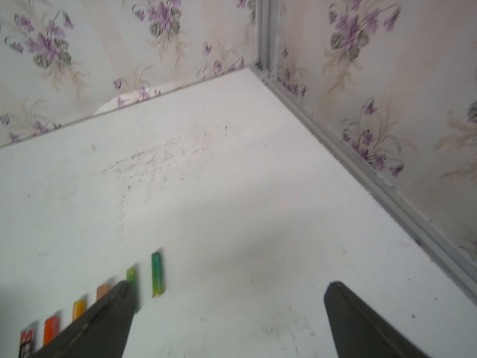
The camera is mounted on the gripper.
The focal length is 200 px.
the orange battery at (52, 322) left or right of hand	Left.
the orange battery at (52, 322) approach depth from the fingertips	6 cm.
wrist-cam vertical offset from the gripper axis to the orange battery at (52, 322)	Down by 12 cm.
